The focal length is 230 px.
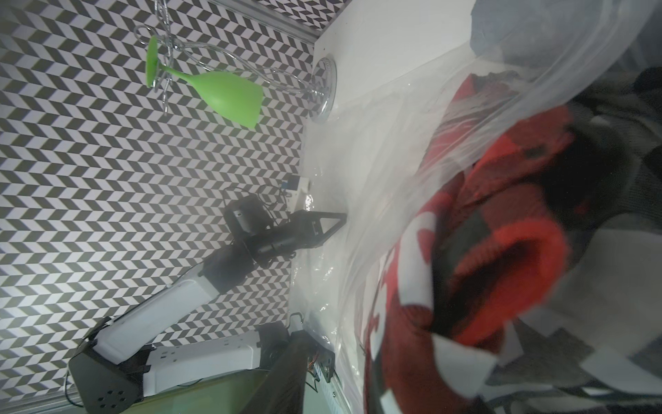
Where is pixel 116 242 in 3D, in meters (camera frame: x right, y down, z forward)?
(-0.545, 0.069, 0.564)

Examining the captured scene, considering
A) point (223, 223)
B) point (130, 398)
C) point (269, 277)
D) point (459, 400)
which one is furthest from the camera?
point (269, 277)

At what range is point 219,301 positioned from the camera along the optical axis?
74.4 centimetres

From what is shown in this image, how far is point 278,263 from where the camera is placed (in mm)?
797

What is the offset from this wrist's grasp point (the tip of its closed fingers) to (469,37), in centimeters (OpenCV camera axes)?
(14.3, -23.6, 16.8)

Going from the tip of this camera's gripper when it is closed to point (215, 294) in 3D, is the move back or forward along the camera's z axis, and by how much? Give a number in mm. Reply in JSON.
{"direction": "forward", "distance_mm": 321}

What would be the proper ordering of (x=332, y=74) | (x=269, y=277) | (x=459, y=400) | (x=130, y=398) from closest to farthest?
(x=459, y=400) → (x=130, y=398) → (x=332, y=74) → (x=269, y=277)

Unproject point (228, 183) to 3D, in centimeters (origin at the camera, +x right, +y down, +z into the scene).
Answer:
(-31.2, -7.7, 65.3)

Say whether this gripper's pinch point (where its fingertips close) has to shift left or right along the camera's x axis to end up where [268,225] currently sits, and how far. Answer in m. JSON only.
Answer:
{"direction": "left", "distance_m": 0.140}

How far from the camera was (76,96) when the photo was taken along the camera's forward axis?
472mm

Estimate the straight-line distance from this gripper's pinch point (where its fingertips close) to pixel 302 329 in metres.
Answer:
0.593

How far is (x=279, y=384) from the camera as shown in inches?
2.63

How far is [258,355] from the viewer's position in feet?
1.567

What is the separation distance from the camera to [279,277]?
0.814 meters

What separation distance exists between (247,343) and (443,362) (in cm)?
51.1

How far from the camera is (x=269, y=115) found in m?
0.670

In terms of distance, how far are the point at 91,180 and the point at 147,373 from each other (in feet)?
1.338

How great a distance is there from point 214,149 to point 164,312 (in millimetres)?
388

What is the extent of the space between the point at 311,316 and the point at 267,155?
442 mm

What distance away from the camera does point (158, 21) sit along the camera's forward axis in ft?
1.657

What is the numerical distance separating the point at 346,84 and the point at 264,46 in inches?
11.66

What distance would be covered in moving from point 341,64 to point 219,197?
0.457 metres

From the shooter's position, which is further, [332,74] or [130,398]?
[332,74]

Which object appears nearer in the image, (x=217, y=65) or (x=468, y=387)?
(x=468, y=387)

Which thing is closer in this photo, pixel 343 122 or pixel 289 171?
pixel 343 122

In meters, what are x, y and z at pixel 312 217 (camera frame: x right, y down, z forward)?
(-0.051, 0.009, 0.451)

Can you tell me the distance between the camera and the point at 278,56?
64.9 cm
